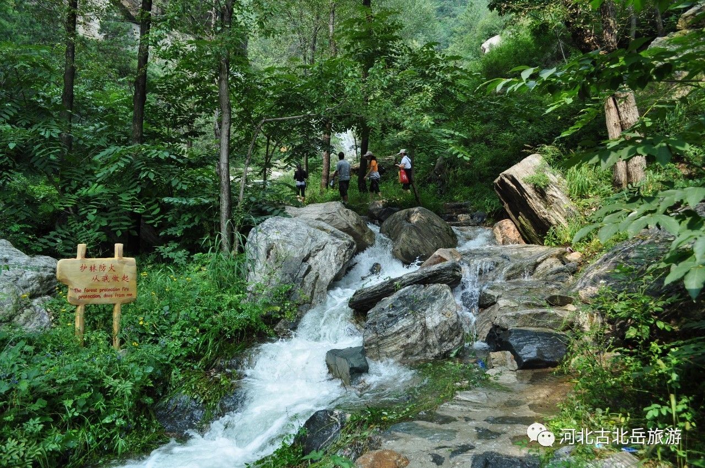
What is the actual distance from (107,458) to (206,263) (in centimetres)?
410

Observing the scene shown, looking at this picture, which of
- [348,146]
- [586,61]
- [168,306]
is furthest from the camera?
[348,146]

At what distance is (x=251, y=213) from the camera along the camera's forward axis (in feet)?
32.6

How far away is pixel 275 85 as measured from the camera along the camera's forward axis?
32.4 ft

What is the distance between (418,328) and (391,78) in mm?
4907

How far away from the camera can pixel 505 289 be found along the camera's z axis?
8.28 metres

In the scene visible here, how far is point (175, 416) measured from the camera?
19.1 ft

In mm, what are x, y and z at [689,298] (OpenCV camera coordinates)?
(3298, 628, 4496)

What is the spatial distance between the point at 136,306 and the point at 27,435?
7.96ft

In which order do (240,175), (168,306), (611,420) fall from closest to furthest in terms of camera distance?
(611,420) < (168,306) < (240,175)

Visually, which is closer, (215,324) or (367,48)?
(215,324)

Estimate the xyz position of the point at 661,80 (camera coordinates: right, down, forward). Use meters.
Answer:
(1.76, -0.88, 2.62)

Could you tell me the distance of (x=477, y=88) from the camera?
4.50m

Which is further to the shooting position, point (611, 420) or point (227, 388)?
point (227, 388)

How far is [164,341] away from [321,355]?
2312 mm

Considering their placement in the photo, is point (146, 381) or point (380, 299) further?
point (380, 299)

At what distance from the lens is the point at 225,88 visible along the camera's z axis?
29.0 ft

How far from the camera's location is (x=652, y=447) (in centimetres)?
334

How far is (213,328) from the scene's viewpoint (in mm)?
6930

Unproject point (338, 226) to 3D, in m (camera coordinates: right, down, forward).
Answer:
(-0.33, -0.17, 10.79)

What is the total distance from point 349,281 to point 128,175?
5008 mm

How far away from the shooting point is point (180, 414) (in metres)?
5.84

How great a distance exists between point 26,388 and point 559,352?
21.0ft
